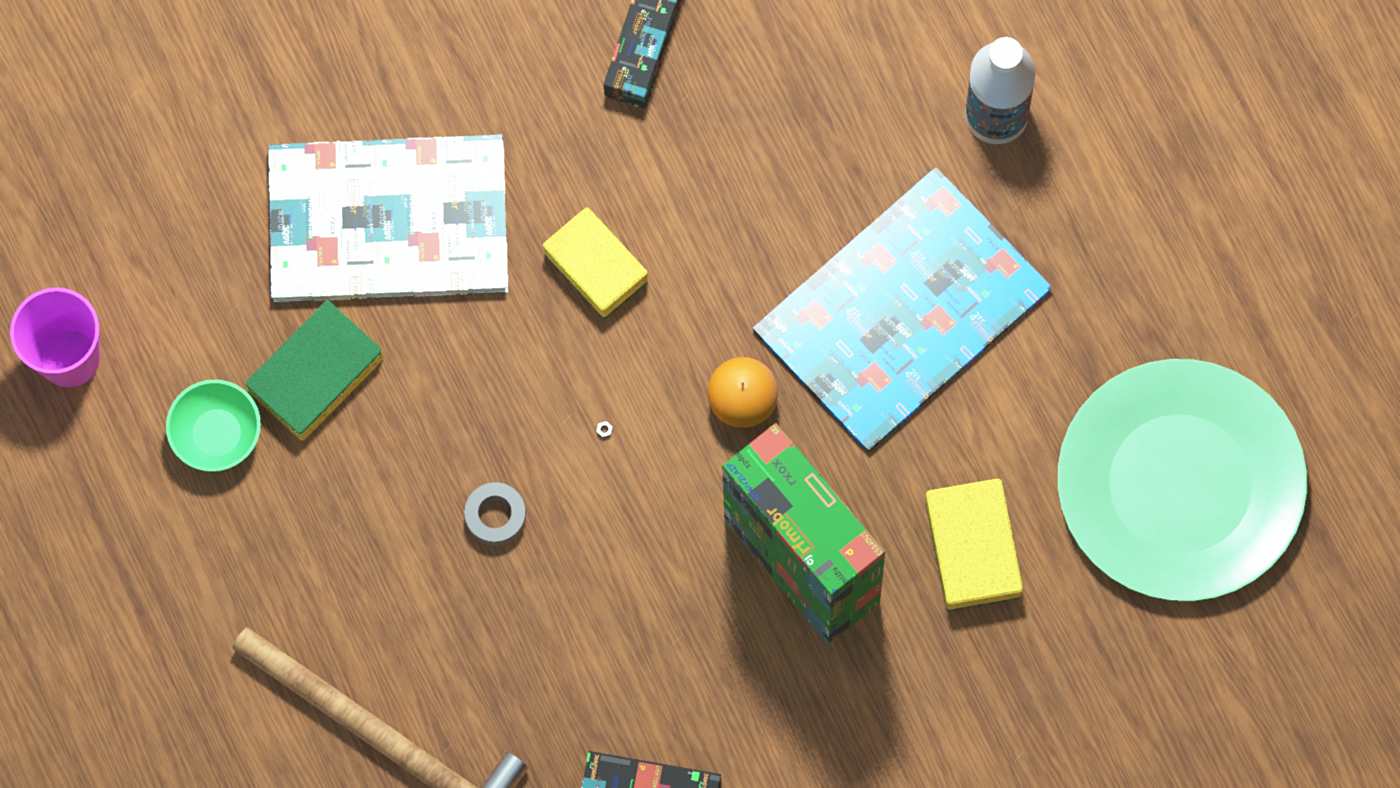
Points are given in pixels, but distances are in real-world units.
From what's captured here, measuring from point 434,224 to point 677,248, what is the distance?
9.28 inches

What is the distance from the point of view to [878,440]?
4.50 metres

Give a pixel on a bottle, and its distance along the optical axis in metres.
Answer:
[1000,91], 4.445 metres

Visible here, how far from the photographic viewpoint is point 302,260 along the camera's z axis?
4.54 meters

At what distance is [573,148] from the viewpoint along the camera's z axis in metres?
4.58

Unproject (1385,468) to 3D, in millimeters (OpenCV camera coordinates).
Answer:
(653, 71, 4492)

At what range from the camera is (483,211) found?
14.934 feet

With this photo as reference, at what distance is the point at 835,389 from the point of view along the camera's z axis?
4.51m

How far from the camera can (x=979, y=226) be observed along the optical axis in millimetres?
4548

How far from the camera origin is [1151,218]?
14.956ft

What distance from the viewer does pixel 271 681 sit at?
14.615 feet

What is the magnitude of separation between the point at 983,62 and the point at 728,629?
1.925ft

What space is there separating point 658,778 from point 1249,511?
623 millimetres

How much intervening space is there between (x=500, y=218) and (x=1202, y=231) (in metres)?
0.68

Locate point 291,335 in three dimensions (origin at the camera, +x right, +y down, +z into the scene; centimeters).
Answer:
(-39.1, -5.6, 451.0)
